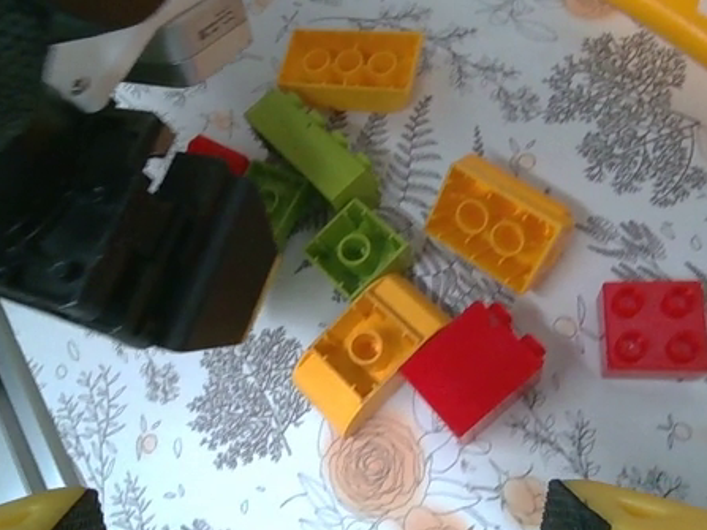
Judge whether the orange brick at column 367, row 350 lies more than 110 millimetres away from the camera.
yes
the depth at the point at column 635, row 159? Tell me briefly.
The distance from the camera to the point at column 635, row 159 is 257 millimetres.
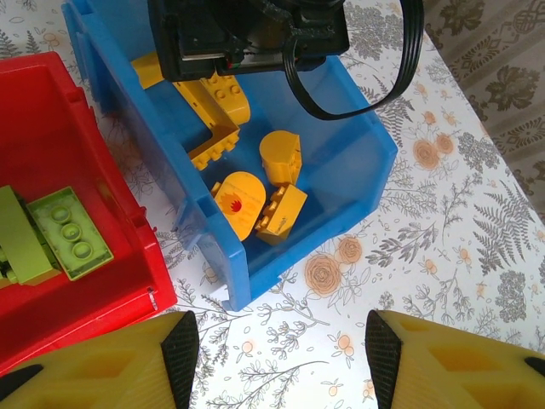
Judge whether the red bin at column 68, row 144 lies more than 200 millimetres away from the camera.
yes
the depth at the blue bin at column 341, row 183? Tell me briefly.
The distance from the camera to the blue bin at column 341, row 183 is 297 millimetres.
